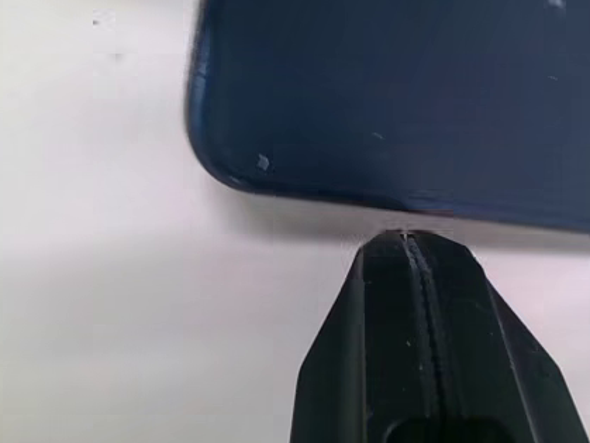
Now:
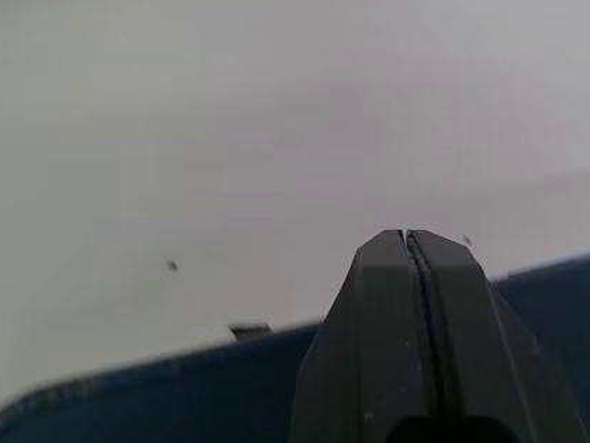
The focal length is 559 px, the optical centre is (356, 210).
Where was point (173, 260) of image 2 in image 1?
out of view
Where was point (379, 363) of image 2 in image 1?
on the gripper
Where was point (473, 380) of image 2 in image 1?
on the gripper
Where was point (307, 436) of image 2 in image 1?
on the gripper
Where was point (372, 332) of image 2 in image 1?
on the gripper
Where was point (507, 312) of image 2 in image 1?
on the gripper
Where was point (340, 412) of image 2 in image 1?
on the gripper
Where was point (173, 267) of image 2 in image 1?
out of view
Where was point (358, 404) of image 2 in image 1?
on the gripper
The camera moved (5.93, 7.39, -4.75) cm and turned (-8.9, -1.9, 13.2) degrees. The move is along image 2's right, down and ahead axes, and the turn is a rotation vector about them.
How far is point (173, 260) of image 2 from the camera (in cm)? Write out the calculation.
In image 1: out of view, so can't triangulate
Depth ≈ 13.7 cm
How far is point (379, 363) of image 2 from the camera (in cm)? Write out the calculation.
In image 1: it moves with the camera, so can't triangulate
Depth ≈ 6.2 cm
